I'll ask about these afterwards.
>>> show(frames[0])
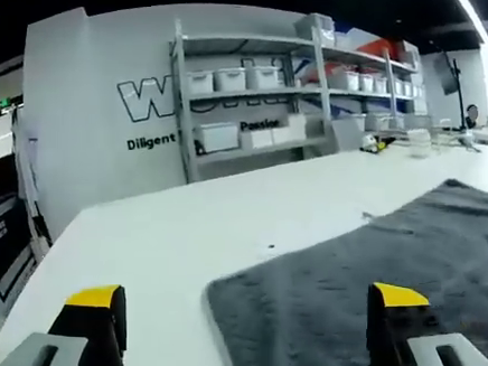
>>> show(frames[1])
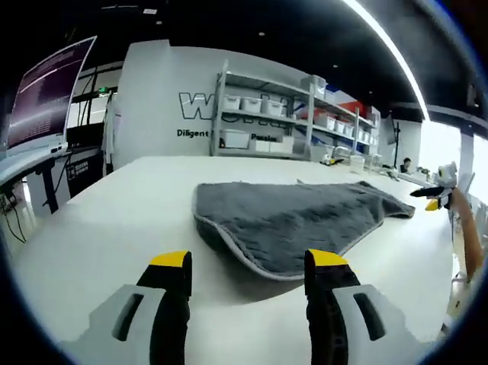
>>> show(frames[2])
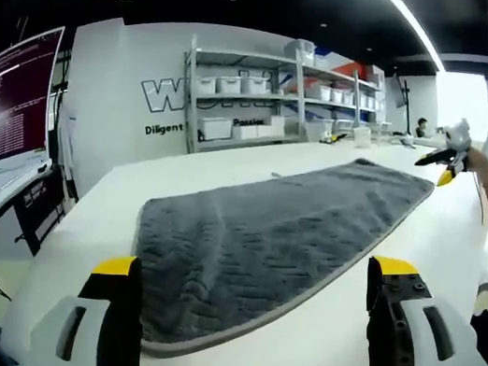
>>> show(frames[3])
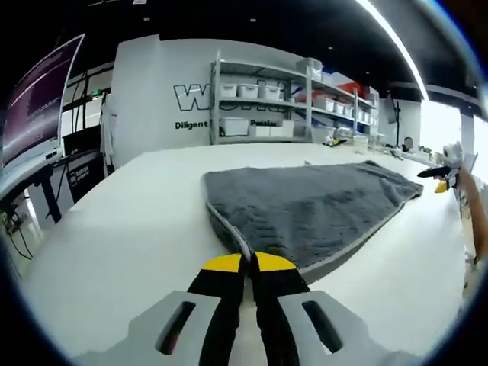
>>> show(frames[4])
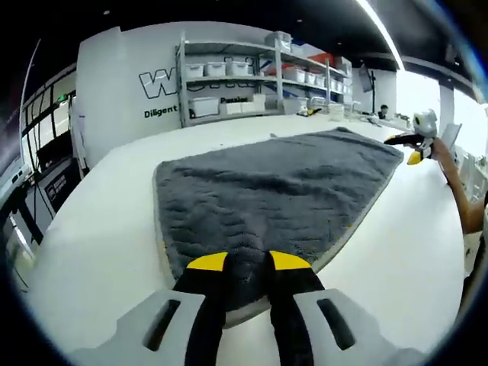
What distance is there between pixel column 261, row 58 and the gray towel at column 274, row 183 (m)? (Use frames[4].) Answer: Around 3.38 metres, point to point.
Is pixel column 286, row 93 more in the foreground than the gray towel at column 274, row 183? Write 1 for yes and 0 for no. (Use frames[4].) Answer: 0
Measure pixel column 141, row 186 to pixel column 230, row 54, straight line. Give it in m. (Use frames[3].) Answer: The distance is about 2.96 metres.
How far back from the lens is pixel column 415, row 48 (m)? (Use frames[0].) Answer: Pixel column 415, row 48 sits about 3.53 metres away.
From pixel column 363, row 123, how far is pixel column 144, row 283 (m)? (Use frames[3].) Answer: ~4.57 metres
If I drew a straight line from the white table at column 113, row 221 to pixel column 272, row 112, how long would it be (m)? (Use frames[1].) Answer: They're about 2.48 metres apart.
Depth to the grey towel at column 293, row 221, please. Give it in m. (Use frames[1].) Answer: I'd say 0.26 metres.
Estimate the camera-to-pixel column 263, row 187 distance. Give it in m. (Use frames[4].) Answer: 0.21 metres or so.
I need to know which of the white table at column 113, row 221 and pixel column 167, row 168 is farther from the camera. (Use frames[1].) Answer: That's pixel column 167, row 168.
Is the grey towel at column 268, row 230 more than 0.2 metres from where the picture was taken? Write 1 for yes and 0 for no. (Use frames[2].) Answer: 1
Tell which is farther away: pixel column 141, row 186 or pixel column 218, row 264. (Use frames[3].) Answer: Pixel column 141, row 186 sits farther back.
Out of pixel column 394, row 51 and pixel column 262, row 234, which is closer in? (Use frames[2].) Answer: Pixel column 262, row 234.
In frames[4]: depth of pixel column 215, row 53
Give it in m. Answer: I'd estimate 2.09 metres.
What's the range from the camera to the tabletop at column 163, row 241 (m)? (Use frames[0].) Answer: The tabletop at column 163, row 241 sits about 0.45 metres away.
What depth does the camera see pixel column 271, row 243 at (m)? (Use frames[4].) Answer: 0.13 metres or so.
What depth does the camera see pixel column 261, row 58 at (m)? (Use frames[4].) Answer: Roughly 2.52 metres from the viewpoint.
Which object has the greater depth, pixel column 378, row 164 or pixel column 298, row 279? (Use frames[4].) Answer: Pixel column 378, row 164, I'd say.
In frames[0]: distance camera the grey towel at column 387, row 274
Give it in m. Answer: I'd estimate 0.25 metres.
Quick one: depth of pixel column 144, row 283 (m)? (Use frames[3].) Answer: About 0.11 metres.
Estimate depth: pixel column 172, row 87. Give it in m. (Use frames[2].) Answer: That's 2.40 metres.
